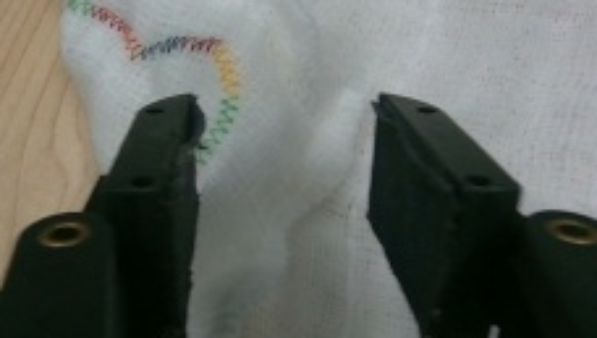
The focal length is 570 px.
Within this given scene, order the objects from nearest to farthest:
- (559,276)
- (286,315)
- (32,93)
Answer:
(559,276) < (286,315) < (32,93)

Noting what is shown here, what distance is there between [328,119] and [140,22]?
0.052 metres

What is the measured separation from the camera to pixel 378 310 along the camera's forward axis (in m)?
0.127

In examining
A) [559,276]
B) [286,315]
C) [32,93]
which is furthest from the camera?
[32,93]

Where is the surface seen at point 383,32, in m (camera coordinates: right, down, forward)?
(0.022, -0.036, 0.154)

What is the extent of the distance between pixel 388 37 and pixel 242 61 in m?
0.055

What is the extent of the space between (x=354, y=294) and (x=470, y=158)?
57mm

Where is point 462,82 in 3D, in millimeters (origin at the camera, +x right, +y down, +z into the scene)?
(41, -22, 148)

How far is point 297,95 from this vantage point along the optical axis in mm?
117

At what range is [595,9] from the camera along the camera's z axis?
0.156 meters

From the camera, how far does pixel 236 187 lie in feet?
0.358

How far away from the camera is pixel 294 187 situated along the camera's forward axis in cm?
12.9

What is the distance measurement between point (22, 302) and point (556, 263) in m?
0.060

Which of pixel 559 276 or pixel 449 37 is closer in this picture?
pixel 559 276

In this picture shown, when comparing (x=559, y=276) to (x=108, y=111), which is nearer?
(x=559, y=276)

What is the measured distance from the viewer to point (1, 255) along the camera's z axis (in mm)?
134

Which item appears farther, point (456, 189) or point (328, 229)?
point (328, 229)

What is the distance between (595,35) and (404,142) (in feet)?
0.300

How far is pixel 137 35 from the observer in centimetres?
13.5

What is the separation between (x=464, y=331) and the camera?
8.2 centimetres

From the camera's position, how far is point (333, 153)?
134 millimetres

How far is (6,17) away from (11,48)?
0.012 meters

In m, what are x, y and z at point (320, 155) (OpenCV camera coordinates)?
(0.005, -0.003, 0.132)
